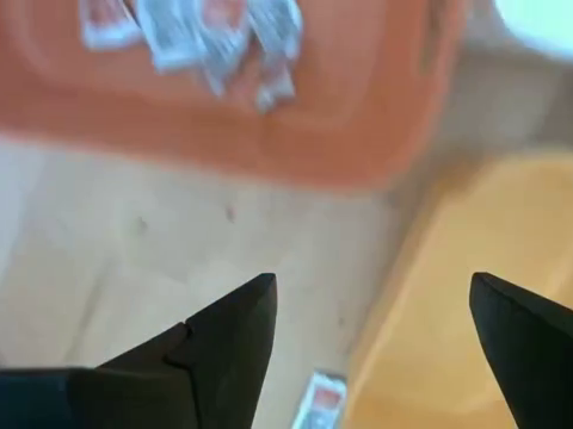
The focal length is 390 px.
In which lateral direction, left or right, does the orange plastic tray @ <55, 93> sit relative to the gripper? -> left
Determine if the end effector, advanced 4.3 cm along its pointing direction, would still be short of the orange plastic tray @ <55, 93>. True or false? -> true
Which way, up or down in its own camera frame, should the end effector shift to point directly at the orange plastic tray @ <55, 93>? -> up
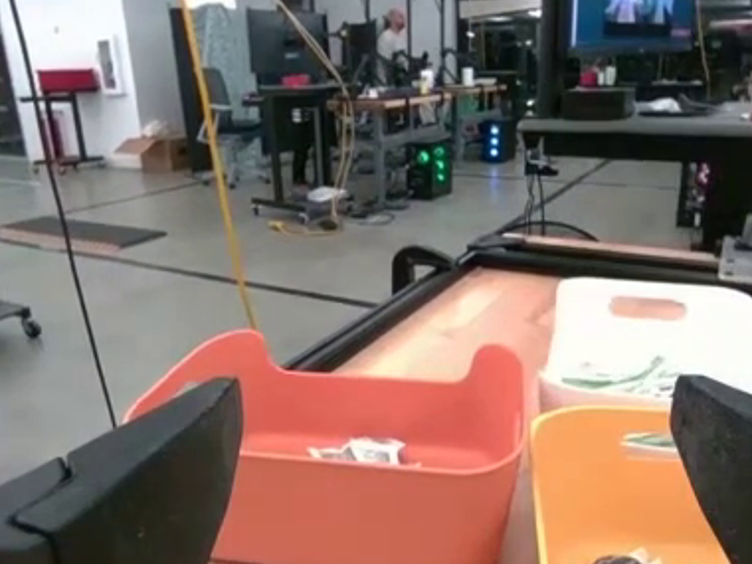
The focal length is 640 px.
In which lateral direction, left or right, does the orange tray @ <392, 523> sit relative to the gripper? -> left
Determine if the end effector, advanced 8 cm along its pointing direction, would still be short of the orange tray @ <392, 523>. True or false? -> true
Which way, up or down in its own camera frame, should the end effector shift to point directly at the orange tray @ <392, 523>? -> down
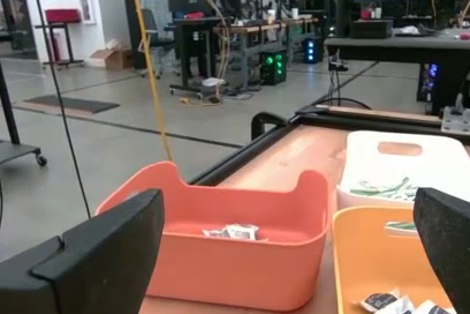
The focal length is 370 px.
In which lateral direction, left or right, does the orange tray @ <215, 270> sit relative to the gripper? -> left
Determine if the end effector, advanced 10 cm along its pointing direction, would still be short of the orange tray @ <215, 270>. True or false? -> true
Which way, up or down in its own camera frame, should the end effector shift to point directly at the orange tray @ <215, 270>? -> down
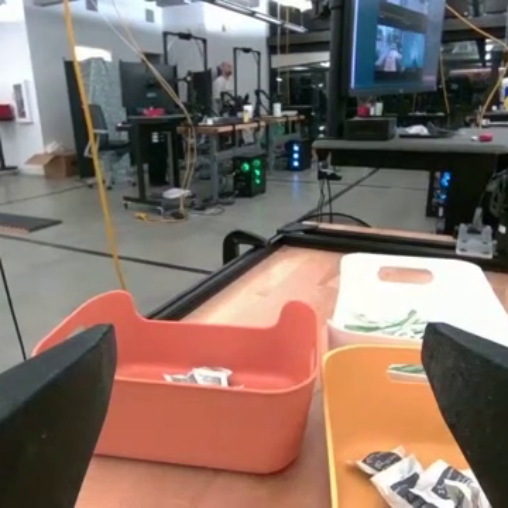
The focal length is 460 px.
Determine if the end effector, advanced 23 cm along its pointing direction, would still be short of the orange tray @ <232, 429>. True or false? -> false
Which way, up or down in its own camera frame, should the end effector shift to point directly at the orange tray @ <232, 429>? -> down
